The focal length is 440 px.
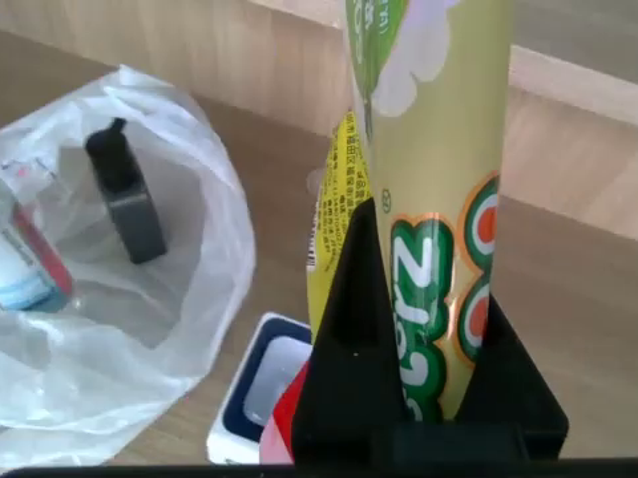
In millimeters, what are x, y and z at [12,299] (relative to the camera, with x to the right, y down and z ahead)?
(-212, 42, 315)

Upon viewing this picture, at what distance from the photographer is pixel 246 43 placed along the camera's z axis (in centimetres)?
49.0

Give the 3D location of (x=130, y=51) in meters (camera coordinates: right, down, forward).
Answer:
(-0.233, -0.235, 0.554)

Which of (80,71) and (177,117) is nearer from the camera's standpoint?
(177,117)

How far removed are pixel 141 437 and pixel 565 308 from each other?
0.425 m

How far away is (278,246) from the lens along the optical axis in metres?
0.469

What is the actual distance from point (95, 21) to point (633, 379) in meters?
0.730

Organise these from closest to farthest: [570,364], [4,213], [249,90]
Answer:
[4,213]
[570,364]
[249,90]

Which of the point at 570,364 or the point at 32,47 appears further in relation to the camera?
the point at 32,47

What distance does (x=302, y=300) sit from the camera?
43.8 cm

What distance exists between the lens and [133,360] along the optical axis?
31.0cm

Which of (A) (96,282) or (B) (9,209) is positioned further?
(A) (96,282)

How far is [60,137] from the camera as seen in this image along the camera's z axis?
0.385m

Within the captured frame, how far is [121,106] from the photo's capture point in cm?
36.6

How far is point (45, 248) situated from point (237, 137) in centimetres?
27.5

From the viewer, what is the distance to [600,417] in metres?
0.386

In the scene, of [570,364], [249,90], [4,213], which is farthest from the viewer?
[249,90]

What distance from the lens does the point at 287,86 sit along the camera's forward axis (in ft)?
1.719

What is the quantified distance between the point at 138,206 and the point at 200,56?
25.2 centimetres

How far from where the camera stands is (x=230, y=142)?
0.548 meters

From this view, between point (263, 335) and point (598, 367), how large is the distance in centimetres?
34.1

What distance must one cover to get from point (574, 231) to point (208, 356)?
1.406ft

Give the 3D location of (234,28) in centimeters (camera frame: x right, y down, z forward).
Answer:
(-9.2, -23.2, 48.0)
